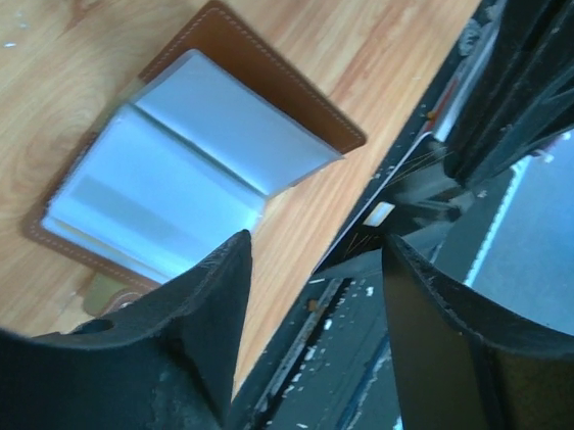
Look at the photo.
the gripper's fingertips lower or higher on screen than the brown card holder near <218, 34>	Lower.
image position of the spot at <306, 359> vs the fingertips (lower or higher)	Lower.
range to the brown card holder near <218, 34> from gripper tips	99 mm.
